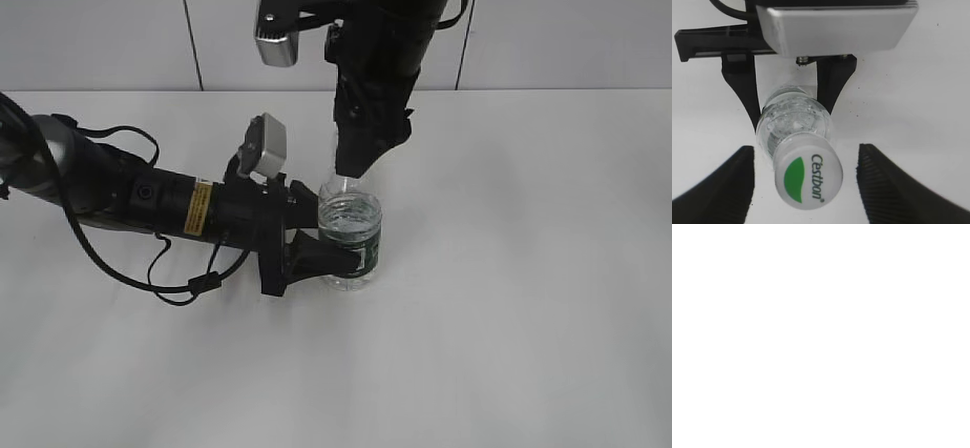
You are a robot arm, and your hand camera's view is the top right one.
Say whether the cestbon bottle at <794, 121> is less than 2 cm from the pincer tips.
no
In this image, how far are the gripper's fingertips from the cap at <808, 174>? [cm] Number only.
1.2
